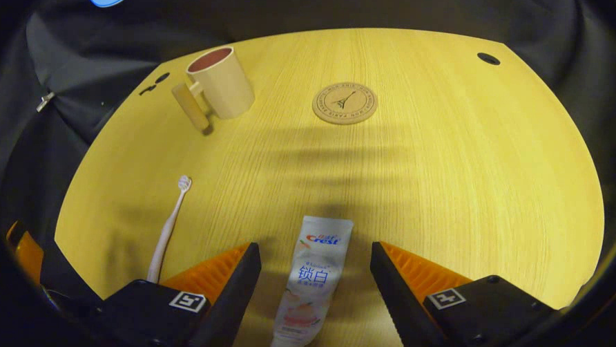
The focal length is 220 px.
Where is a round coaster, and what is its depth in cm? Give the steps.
Pixel: (346, 101)
Opposite edges: (313, 103), (377, 103)
Apparent span = 377 - 313 = 64 px
Physical span ≈ 9.0 cm
Distance from the camera = focal length × physical span / apparent span = 220 × 9.0 / 64 = 30.9 cm
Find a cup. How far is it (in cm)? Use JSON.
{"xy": [217, 75], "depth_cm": 27.0}
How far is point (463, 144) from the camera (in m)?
0.22
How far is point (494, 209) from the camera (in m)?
0.17
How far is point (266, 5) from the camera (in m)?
0.41
